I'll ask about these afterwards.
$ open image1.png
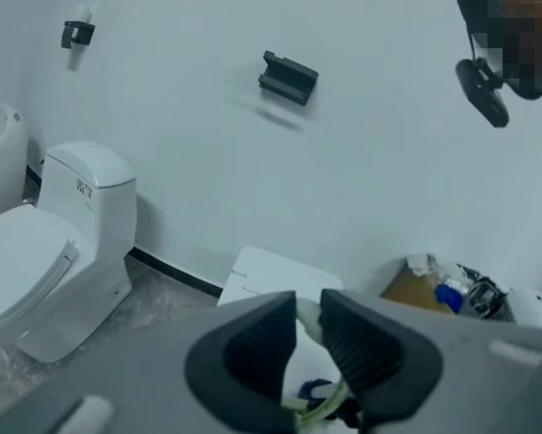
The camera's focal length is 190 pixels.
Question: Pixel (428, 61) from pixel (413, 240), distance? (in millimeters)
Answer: 733 mm

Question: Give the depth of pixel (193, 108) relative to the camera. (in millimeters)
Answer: 637 mm from the camera.

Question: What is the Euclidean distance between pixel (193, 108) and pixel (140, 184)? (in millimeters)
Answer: About 444 mm, straight-line.

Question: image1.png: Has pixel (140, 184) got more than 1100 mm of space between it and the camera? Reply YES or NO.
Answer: NO

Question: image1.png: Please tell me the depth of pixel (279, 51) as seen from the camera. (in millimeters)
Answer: Estimated at 497 mm.

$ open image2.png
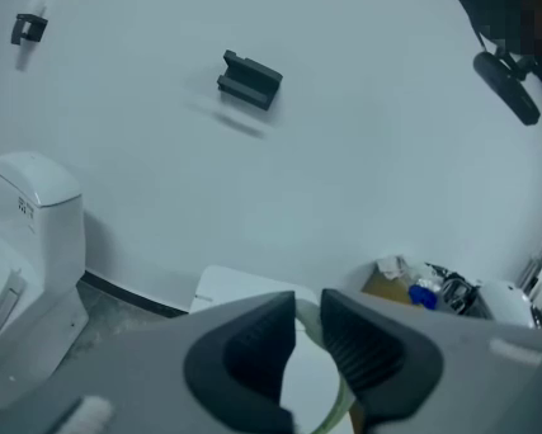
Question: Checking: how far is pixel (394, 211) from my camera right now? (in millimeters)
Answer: Pixel (394, 211) sits about 696 mm away.

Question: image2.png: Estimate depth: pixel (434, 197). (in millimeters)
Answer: 668 mm or so.

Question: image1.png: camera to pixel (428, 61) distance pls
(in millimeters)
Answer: The depth is 387 mm.

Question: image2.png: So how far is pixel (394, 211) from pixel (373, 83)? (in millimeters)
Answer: Approximately 519 mm.

